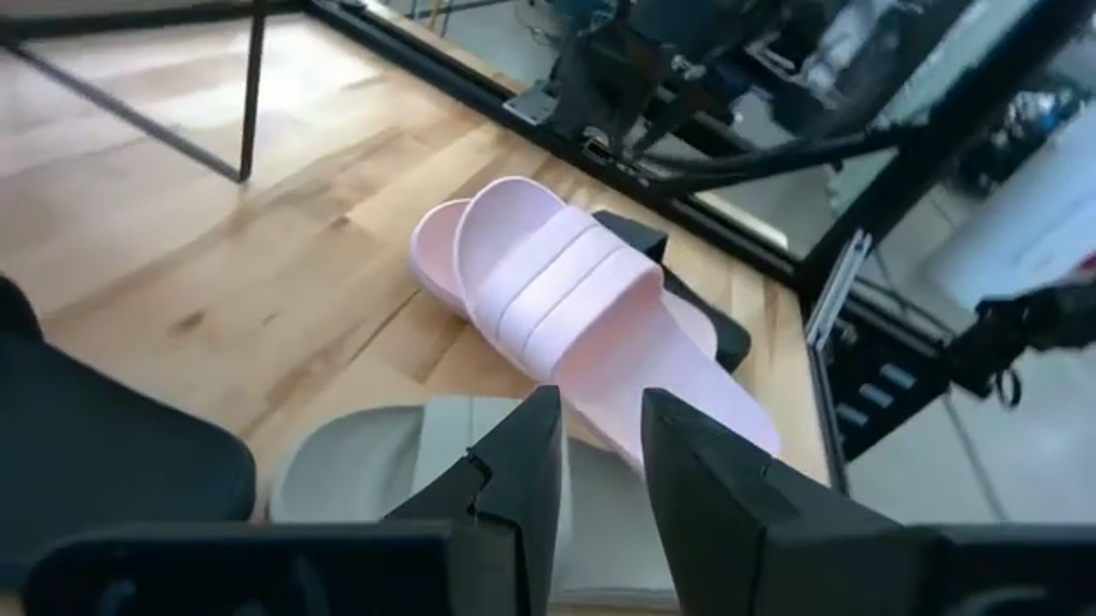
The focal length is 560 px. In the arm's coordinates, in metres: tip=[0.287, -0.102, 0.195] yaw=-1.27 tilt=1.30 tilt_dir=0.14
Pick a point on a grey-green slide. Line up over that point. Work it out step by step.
Grey-green slide: pixel (394, 462)
Going straight down, the gripper lands: below the picture
Offset right in the picture: about -0.004 m
Offset up in the picture: about 0.102 m
Picture right, in the arm's axes = (cos(yaw), sin(yaw)) = (cos(-1.27), sin(-1.27)) = (0.296, -0.955)
Picture up, in the arm's axes = (-sin(yaw), cos(yaw)) = (0.955, 0.296)
Move = offset right * picture right + offset up * picture up = -0.004 * (0.296, -0.955) + 0.102 * (0.955, 0.296) = (0.096, 0.034) m
Target = tip + move = (0.287, -0.102) + (0.096, 0.034) = (0.383, -0.068) m
Distance to move = sqrt(0.096^2 + 0.034^2) = 0.102 m
Lined up before moving (within 0.02 m)? 0.102 >= 0.02, so no
